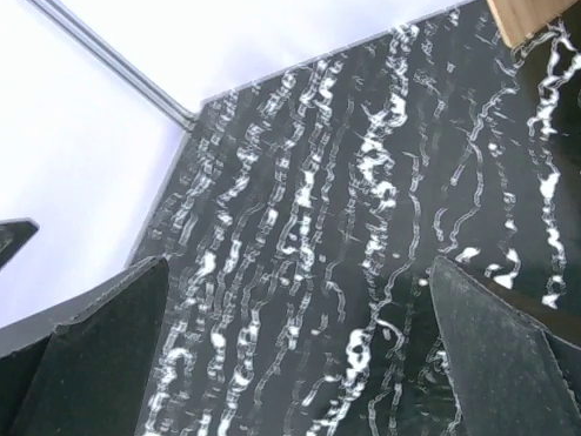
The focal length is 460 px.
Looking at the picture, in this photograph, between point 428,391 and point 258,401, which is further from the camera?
point 258,401

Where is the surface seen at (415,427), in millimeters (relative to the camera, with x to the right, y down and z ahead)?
(111, 185, 406)

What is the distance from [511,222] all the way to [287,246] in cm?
28.9

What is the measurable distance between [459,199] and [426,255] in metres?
0.073

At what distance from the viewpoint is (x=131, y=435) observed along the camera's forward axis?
120mm

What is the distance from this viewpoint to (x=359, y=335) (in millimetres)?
489

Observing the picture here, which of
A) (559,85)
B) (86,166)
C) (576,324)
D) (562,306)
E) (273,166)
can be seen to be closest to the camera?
(576,324)

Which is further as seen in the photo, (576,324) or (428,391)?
(428,391)

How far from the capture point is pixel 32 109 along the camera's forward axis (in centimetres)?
84.5

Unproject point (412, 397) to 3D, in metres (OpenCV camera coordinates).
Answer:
(0.112, 0.165, 0.421)

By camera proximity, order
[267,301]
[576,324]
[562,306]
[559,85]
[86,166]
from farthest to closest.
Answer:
[86,166] → [267,301] → [559,85] → [562,306] → [576,324]

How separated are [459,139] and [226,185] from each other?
16.28 inches

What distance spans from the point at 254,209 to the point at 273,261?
119 millimetres

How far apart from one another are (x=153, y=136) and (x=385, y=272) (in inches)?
28.09

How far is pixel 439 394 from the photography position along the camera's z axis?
16.05 inches

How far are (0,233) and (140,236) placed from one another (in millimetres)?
578

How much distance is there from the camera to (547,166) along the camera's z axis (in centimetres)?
45.1

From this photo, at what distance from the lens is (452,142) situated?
1.780ft

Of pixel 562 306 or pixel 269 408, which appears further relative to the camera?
pixel 269 408

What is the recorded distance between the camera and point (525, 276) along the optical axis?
412 mm

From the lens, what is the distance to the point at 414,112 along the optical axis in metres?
0.611

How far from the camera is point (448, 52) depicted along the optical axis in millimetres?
628

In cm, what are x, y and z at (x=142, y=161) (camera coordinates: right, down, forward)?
(-32.3, -12.4, 101.4)
